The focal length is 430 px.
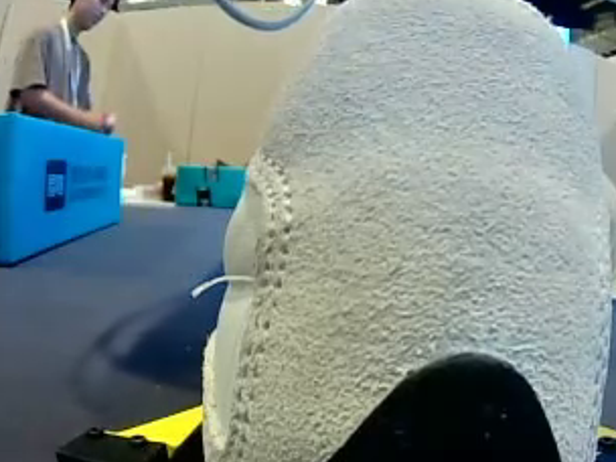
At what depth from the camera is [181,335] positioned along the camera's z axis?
0.797 feet

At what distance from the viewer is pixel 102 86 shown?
2.476 m

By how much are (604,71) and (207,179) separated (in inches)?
97.89

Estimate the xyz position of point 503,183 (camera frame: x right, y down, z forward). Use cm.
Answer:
(3.3, -0.8, 6.6)

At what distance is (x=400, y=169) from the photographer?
0.069 metres

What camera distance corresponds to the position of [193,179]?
67.03 inches

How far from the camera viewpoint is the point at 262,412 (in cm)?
6.7

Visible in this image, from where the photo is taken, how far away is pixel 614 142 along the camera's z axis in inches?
87.24

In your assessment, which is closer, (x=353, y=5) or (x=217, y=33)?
(x=353, y=5)

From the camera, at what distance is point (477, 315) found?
0.060 meters

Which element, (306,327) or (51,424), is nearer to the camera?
(306,327)

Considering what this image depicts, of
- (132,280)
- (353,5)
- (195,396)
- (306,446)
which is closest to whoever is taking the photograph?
(306,446)

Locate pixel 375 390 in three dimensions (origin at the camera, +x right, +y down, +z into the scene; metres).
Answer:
(0.010, 0.024, 0.060)

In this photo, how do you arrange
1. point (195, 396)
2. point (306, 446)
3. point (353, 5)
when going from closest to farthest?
1. point (306, 446)
2. point (353, 5)
3. point (195, 396)

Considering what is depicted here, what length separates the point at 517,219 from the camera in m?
0.064

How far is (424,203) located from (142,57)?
2809 millimetres

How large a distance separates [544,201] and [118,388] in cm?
18.1

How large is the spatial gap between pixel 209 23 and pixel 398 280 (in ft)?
8.771

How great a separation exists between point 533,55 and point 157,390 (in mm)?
186

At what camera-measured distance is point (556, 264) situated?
0.063 meters

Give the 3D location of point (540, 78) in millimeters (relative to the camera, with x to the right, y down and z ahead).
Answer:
(46, -32, 74)

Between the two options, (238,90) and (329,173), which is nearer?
(329,173)
